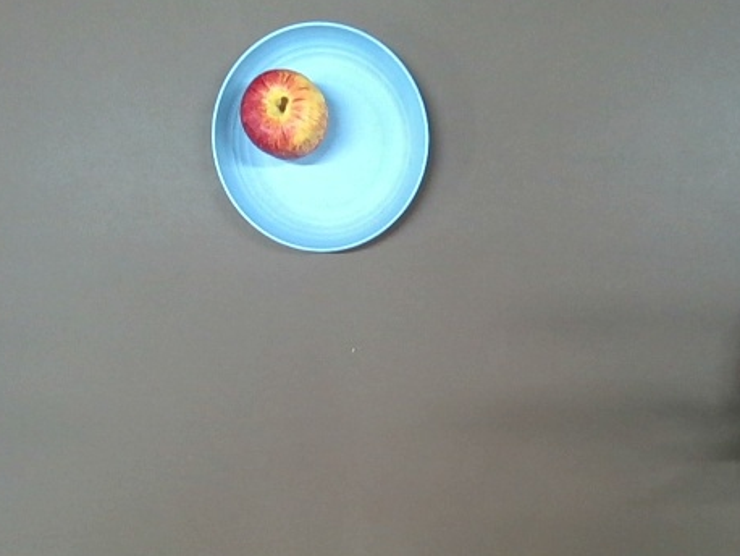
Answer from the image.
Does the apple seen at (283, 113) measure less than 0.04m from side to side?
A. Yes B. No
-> B. No
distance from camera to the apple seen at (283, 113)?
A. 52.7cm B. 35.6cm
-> A. 52.7cm
